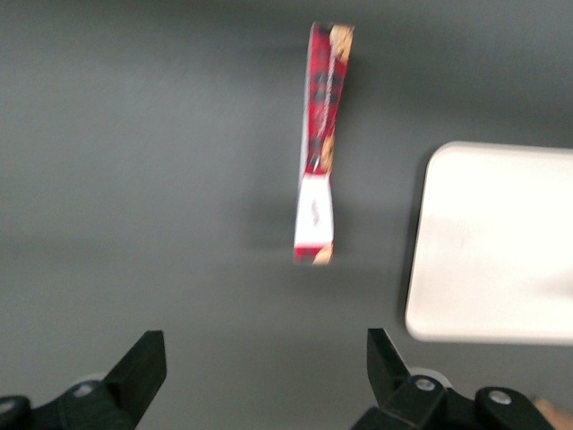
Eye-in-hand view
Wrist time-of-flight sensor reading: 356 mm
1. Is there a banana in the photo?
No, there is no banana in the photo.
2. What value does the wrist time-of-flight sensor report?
356 mm
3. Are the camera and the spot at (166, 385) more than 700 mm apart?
Nope
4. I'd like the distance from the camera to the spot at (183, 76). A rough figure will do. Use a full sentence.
Along the camera's viewing axis, the spot at (183, 76) is 401 mm out.
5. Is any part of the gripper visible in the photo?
Yes, black parts of the gripper are visible along the bottom edge.
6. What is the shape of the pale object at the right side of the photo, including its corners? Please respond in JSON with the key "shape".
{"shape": "rounded rectangle"}
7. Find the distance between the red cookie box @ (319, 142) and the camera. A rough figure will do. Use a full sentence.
From the viewpoint of this photo, the red cookie box @ (319, 142) is 352 mm away.
